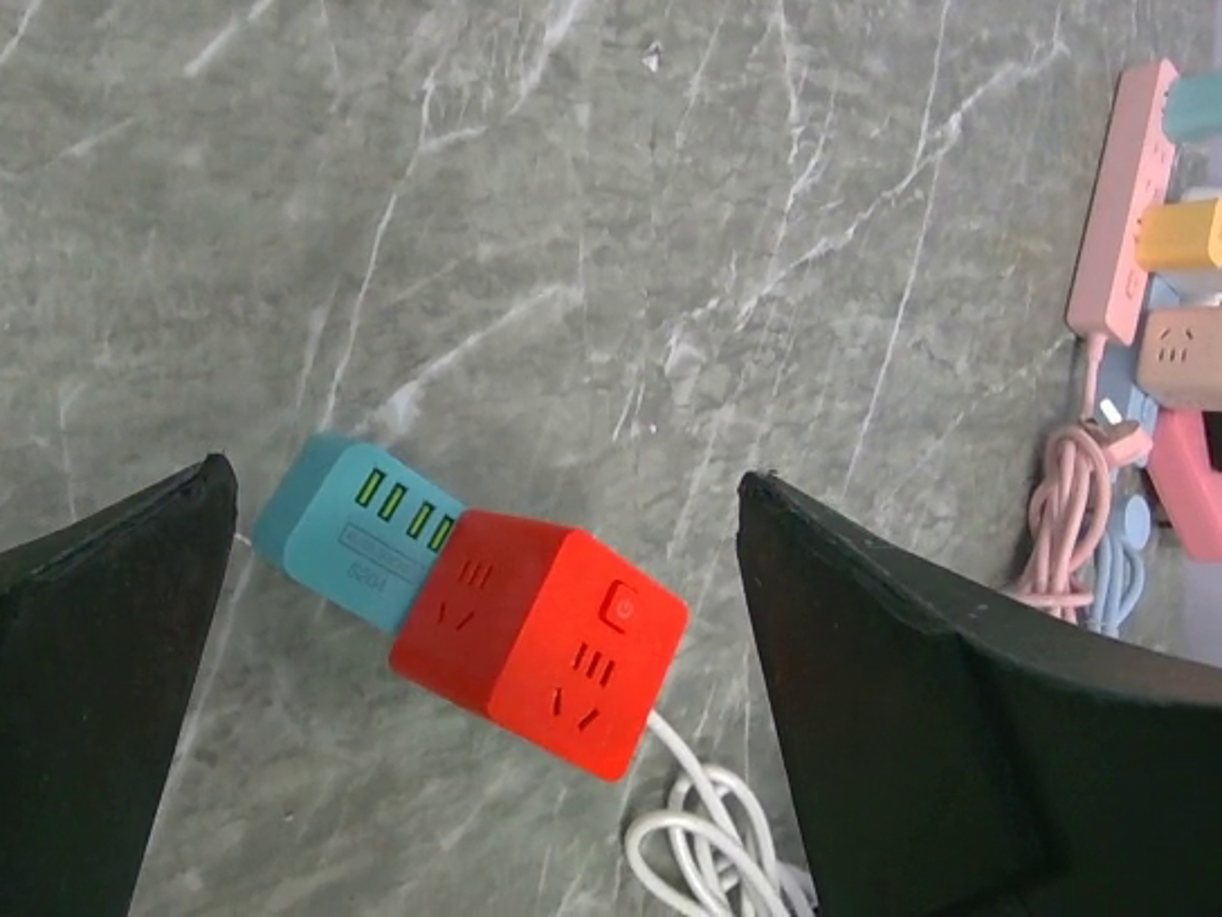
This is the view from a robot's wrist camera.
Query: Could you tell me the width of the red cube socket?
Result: 8.0 cm.
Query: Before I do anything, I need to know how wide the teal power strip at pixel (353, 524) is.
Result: 5.6 cm.
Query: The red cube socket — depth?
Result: 24.5 cm.
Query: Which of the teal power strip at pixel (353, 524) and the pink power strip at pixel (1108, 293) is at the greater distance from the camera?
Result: The pink power strip.
